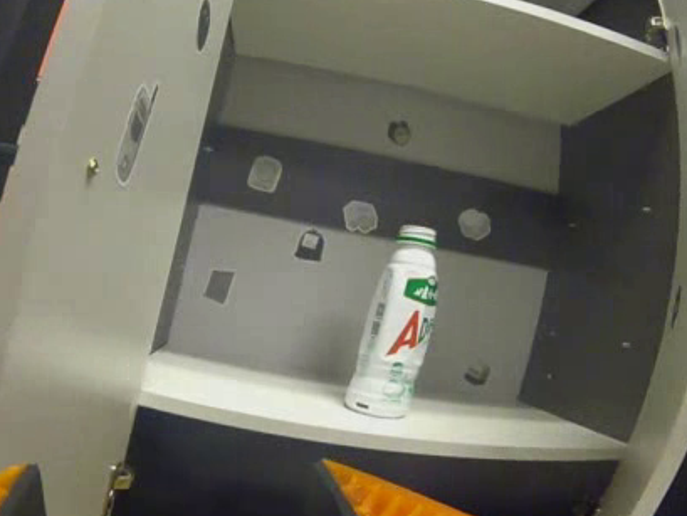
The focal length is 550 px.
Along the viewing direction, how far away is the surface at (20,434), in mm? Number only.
153
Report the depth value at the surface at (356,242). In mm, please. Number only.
662
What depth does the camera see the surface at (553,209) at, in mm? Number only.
707
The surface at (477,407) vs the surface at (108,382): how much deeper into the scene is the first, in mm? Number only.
351
